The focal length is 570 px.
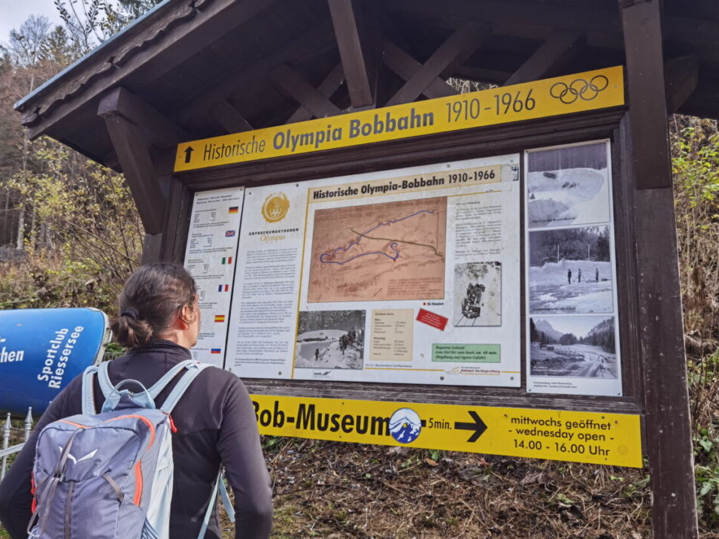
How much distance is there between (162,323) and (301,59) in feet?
9.09

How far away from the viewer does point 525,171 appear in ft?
10.2

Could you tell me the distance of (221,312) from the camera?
371cm

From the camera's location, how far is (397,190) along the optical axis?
3.43m

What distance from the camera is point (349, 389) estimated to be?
3188 mm

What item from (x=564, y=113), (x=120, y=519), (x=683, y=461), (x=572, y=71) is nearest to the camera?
(x=120, y=519)

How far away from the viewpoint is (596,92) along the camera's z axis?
9.64 ft

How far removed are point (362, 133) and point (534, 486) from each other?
11.4 feet

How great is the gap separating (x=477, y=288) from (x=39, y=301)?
939 centimetres

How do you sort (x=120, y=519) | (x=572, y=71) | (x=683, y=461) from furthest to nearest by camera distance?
(x=572, y=71) → (x=683, y=461) → (x=120, y=519)

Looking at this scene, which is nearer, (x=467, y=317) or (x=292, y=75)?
(x=467, y=317)

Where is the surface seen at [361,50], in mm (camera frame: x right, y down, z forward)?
(11, -1292, 3336)

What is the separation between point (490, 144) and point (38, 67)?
16.6 m

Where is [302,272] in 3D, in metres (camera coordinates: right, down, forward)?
(-0.36, 0.02, 3.56)

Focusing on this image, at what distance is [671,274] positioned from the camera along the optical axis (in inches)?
102

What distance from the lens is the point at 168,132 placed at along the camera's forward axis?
4094mm

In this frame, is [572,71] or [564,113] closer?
[564,113]

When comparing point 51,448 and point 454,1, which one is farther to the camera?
point 454,1

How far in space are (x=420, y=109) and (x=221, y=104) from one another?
1.56 m

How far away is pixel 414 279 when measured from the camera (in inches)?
127

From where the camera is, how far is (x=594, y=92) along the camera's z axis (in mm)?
2942

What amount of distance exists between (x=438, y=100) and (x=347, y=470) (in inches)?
155

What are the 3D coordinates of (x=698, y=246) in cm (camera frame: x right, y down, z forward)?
(381, -26, 640)
